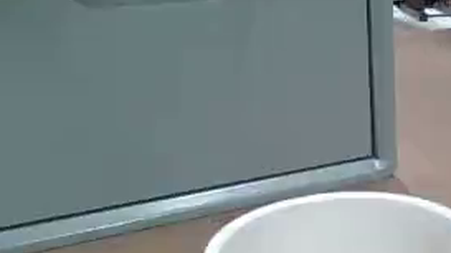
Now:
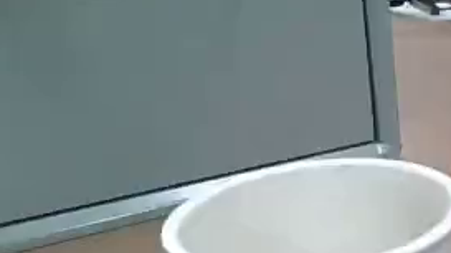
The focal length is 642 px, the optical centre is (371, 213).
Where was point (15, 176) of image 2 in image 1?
[25, 180]
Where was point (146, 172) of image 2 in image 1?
[152, 180]
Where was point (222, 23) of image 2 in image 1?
[232, 40]
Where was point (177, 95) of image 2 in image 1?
[186, 106]
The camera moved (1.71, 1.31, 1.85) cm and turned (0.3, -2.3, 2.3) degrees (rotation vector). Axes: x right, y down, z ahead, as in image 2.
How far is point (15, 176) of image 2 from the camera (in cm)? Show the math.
In image 1: (25, 180)
Lens distortion: small
With the camera's turn undone = (25, 180) rotated by (-0.3, 2.3, -2.3) degrees = (57, 197)
Parallax in x = 57 - 15 = 42 px
Pixels from centre = 57 - 371 = -314 px
Depth = (focal length * move right - pixels from centre * move ahead) / parallax = (642 * 1.71 - (-314) * 1.85) / 42 = (1097.82 - (-580.9)) / 42 = 1678.72 / 42 = 40.0 cm
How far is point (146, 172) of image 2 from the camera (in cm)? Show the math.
In image 1: (152, 180)
Lens distortion: small
With the camera's turn undone = (152, 180) rotated by (-0.3, 2.3, -2.3) degrees = (179, 192)
Parallax in x = 179 - 146 = 33 px
Pixels from centre = 179 - 371 = -192 px
Depth = (focal length * move right - pixels from centre * move ahead) / parallax = (642 * 1.71 - (-192) * 1.85) / 33 = (1097.82 - (-355.2)) / 33 = 1453.02 / 33 = 44.0 cm
